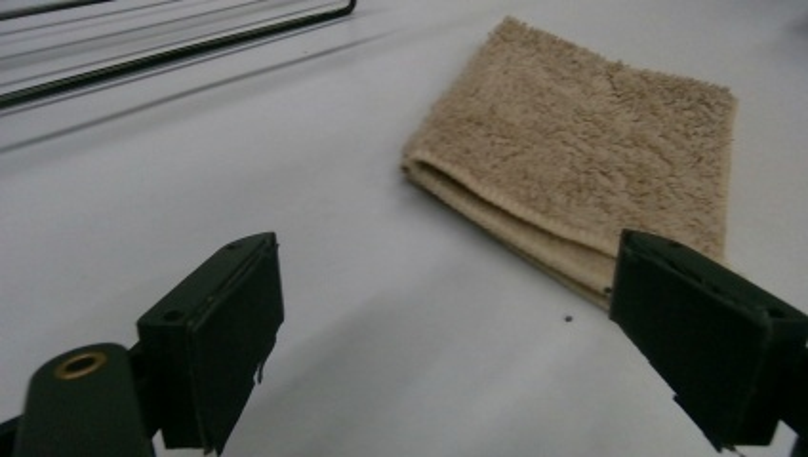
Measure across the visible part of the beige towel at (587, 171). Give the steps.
Real span ≈ 13.1 cm
Opposite edges: (427, 120), (724, 216)
Span in pixels = √((724 − 427)² + (216 − 120)²) = 312 px
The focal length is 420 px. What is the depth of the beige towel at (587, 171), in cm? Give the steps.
Depth = focal length × real span ÷ span in pixels = 420 × 13.1 ÷ 312 = 17.6 cm
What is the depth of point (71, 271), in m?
0.134
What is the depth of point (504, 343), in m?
0.141
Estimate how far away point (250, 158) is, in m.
0.170
